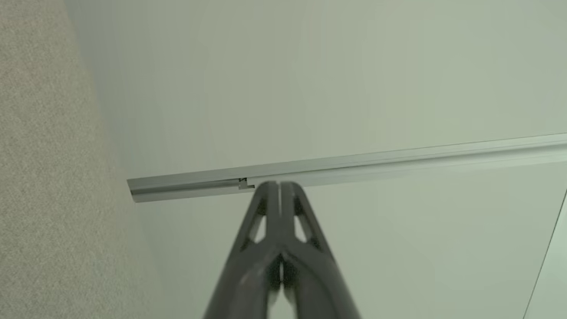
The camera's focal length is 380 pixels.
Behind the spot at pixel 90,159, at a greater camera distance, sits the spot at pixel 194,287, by 59.6 cm.
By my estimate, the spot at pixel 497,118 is 77.6 cm from the camera.
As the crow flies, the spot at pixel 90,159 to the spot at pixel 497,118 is 76.3 cm.
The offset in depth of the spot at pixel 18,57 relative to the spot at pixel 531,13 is -40.8 cm.
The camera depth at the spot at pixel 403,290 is 102.9 cm.
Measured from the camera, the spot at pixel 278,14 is 65.3 cm away.
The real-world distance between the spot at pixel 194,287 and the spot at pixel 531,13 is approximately 94.4 cm.
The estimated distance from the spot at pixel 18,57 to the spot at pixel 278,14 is 46.4 cm.
